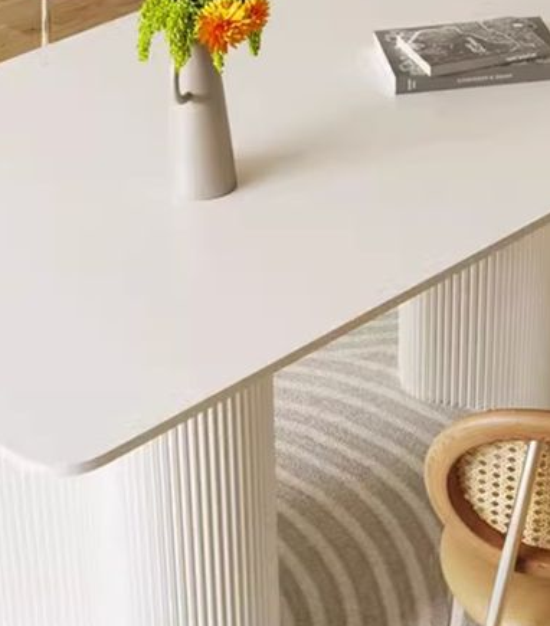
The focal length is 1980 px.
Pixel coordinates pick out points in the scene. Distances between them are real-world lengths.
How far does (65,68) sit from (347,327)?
781 mm

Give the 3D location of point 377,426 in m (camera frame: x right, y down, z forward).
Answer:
(0.16, 0.18, 3.16)

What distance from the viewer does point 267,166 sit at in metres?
2.40

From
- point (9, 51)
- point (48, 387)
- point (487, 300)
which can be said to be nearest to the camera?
point (48, 387)

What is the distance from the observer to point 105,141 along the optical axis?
8.13 feet

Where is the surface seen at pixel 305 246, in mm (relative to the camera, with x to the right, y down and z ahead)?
(35, -74, 2215)

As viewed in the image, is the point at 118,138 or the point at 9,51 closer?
the point at 118,138

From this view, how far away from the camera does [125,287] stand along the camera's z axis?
7.08ft

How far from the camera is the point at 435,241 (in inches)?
87.3

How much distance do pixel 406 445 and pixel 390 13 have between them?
71cm

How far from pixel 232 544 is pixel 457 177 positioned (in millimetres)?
516

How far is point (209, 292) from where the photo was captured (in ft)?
7.01

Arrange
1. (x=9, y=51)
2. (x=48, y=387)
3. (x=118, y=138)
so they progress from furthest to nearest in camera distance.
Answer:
1. (x=9, y=51)
2. (x=118, y=138)
3. (x=48, y=387)

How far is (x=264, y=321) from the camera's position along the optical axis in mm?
2077

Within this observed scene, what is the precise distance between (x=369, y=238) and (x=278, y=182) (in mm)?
180

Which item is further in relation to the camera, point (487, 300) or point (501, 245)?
point (487, 300)

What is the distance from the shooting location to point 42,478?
2.52 meters

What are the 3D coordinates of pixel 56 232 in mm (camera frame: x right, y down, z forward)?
(-252, -93, 2278)

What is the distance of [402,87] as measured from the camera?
2.54m

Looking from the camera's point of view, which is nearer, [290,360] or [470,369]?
[290,360]

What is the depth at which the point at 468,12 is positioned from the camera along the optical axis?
2.78 m

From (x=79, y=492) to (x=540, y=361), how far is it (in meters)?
0.86

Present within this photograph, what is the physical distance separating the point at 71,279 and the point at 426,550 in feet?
3.02
